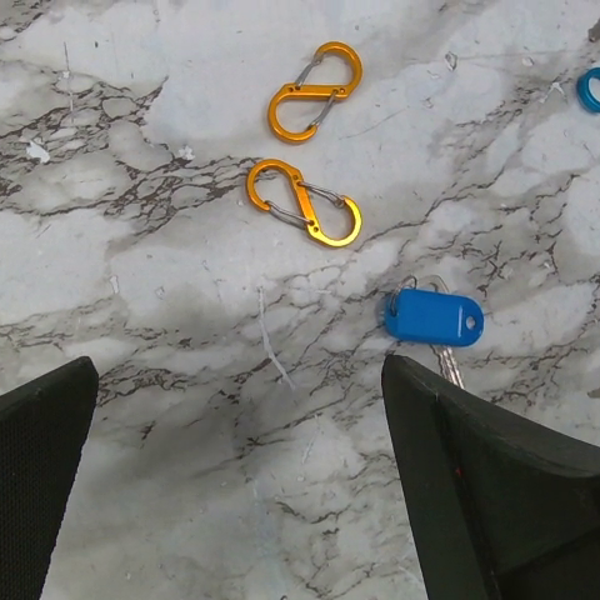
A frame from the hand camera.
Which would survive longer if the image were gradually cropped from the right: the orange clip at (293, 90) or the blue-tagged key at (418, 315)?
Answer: the orange clip
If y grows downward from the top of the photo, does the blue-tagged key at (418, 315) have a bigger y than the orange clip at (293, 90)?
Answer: yes
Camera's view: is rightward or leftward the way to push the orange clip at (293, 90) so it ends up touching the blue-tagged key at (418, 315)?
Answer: rightward
